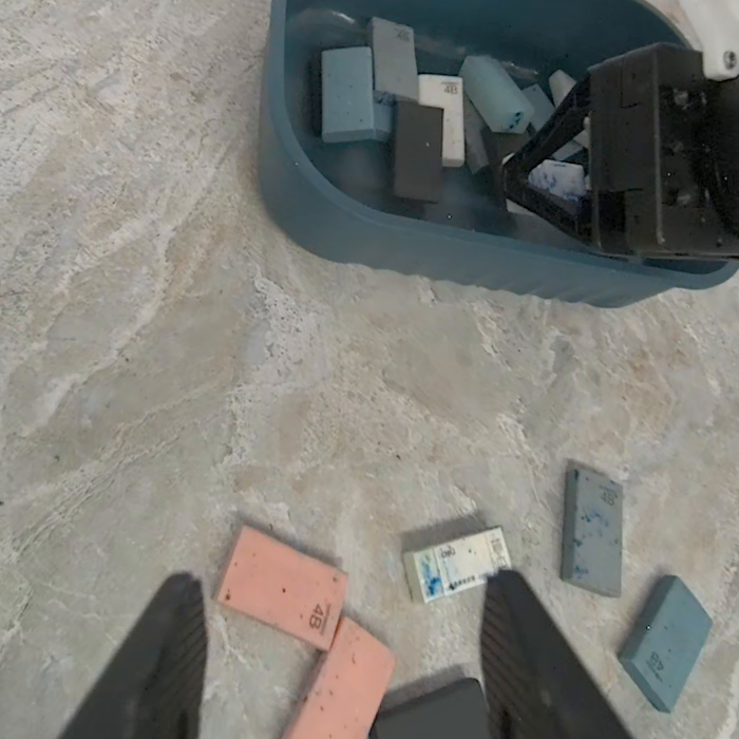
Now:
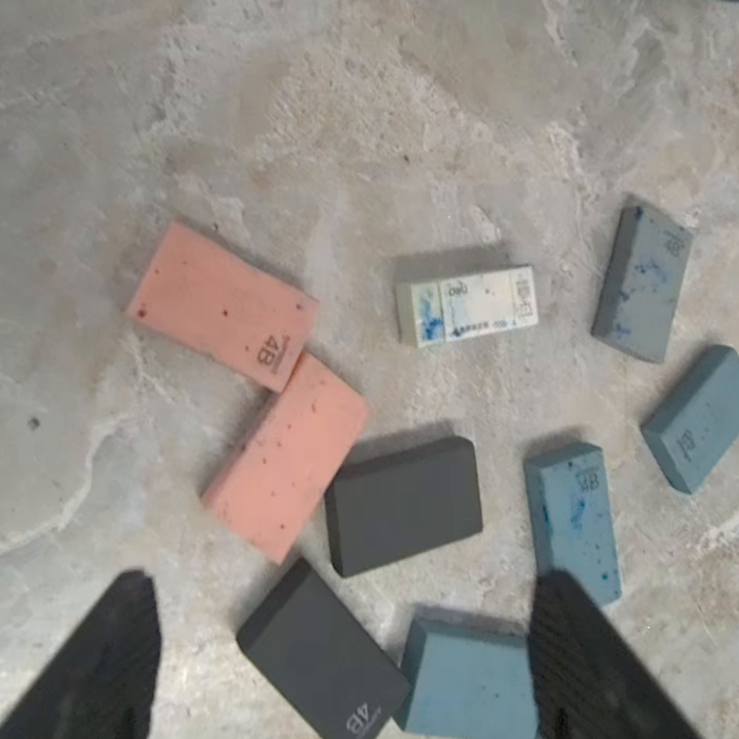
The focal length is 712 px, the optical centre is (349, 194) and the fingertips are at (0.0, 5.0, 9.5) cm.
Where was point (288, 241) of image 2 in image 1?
[322, 531]
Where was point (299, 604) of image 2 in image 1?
out of view
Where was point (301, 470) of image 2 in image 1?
[349, 713]
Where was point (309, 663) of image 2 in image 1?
out of view
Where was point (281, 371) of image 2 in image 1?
[327, 632]
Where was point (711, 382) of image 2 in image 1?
[664, 608]
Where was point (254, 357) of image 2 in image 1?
[307, 622]
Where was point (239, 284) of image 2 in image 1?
[291, 567]
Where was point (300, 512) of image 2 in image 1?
out of view
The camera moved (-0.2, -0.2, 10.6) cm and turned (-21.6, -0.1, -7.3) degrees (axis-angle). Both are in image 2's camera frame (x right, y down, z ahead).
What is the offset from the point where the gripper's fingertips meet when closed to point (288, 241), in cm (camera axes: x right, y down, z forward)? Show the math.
In image 1: (322, 531)
Lens distortion: small, but non-square pixels can throw off triangulation
Depth ≈ 19.6 cm
Right of the camera = (x − centre x) × depth ÷ focal length = (288 − 349) × 19.6 ÷ 712 = -1.7 cm
Down from the camera = (y − centre y) × depth ÷ focal length = (241 − 194) × 19.6 ÷ 712 = 1.3 cm
Offset = (right, down, depth) − fingertips = (-1.7, 1.3, 19.6) − (0.0, 5.0, 9.5) = (-1.7, -3.7, 10.1) cm
Between the fingers? no
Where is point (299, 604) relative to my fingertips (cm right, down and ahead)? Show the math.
In image 1: out of view, so can't triangulate
Depth ≈ 18.1 cm
Right of the camera ≈ -1.3 cm
Down from the camera ≈ 9.8 cm
Offset = (right, down, depth) − fingertips = (-1.3, 9.8, 18.1) − (0.0, 5.0, 9.5) = (-1.3, 4.8, 8.6) cm
Between the fingers? no
